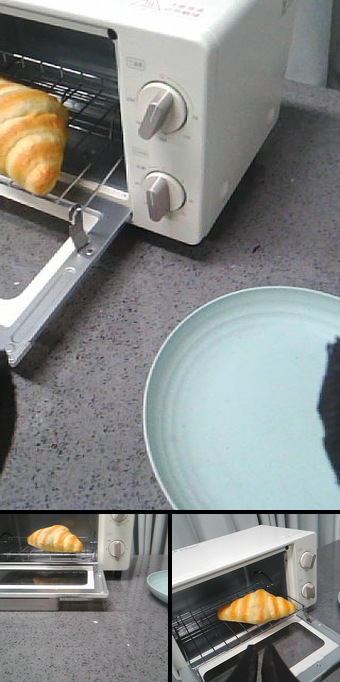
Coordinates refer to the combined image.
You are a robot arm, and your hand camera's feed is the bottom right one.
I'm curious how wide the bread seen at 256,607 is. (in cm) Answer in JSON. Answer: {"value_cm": 6.6}
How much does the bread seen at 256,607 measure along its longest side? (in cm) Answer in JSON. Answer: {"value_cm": 13.9}
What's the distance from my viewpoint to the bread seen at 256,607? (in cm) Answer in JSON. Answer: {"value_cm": 37.0}
